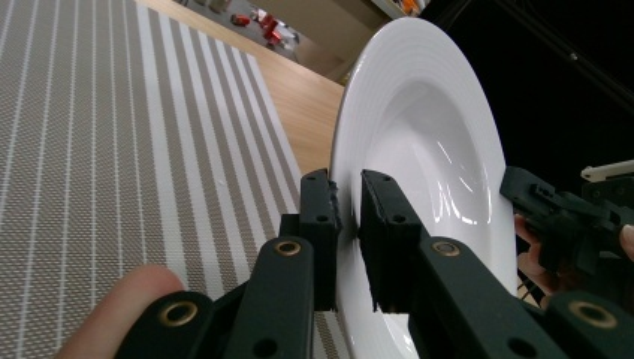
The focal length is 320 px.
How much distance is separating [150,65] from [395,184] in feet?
0.908

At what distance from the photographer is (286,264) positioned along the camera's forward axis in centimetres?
6.6

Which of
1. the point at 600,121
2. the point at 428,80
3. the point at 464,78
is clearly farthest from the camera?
the point at 600,121

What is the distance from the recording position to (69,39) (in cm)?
24.5

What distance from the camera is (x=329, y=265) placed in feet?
0.261

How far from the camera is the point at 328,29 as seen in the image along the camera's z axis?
69.74 inches

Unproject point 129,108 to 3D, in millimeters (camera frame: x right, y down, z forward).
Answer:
(-141, -53, 244)

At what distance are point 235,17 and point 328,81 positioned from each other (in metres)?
1.781

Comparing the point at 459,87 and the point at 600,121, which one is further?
the point at 600,121

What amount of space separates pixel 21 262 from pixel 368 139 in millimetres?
172

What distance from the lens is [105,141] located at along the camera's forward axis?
0.706ft

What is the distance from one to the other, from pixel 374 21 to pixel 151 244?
1.881m

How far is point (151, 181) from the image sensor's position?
0.221m

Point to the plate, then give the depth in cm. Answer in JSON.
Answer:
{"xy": [419, 150], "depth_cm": 19.9}

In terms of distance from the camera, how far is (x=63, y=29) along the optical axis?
9.72 inches

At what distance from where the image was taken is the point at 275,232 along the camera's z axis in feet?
0.879

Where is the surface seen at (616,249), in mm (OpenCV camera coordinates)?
(212, 49, 226)

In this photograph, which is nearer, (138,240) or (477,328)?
(477,328)
